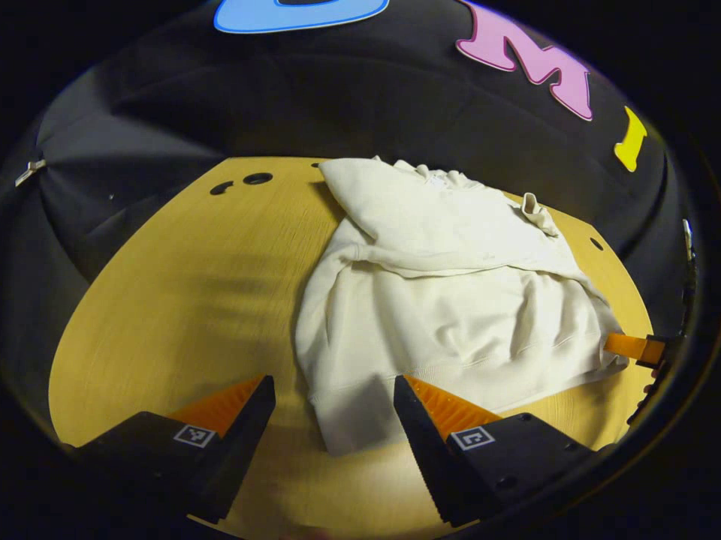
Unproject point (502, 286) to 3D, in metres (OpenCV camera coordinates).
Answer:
(0.165, 0.021, 0.243)

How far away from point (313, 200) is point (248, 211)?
9.5 centimetres

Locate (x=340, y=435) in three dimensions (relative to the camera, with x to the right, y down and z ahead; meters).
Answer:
(-0.010, 0.123, 0.122)

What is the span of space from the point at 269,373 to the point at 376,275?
0.141 m

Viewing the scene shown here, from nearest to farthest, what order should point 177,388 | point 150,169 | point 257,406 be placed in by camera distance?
point 257,406 → point 177,388 → point 150,169

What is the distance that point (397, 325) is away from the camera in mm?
192

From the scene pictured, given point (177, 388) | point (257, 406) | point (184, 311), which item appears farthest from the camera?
point (184, 311)

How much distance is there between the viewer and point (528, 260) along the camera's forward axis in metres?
0.286

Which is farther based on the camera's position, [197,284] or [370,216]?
[370,216]

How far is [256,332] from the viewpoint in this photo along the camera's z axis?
0.174 metres

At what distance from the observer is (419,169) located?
1.411 feet

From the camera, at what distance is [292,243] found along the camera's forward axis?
0.841 ft

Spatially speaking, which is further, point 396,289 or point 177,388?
point 396,289

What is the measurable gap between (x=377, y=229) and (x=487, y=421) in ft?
0.778

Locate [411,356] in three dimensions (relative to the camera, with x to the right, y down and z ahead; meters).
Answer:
(0.040, 0.075, 0.171)

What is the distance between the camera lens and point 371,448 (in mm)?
117

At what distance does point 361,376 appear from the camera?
158 millimetres

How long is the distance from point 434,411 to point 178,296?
0.236m

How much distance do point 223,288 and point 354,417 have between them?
17.1 centimetres

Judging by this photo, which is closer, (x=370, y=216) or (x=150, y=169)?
(x=370, y=216)

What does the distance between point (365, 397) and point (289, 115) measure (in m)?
0.490

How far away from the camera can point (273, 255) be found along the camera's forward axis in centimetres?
24.0

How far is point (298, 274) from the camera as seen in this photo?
224mm
